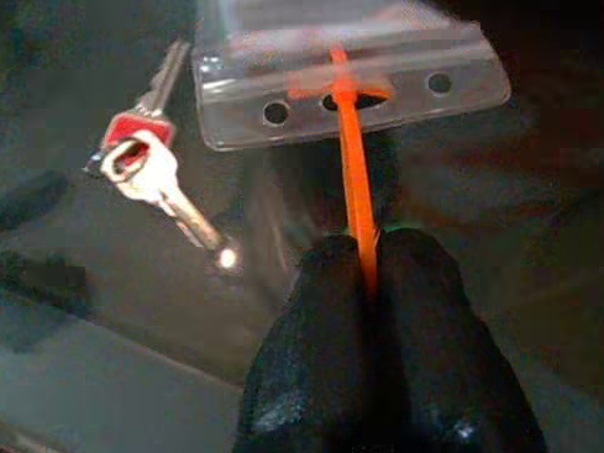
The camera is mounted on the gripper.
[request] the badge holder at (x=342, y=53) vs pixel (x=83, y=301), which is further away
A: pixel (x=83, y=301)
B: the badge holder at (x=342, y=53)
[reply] A
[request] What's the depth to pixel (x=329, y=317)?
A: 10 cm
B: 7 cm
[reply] B
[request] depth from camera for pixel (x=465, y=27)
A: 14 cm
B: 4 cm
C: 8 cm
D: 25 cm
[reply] A
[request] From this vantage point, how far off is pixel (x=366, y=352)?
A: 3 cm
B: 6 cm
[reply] B
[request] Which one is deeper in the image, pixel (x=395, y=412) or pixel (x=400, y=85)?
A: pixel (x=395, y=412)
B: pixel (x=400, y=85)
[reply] B
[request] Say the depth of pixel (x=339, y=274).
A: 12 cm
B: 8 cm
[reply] B
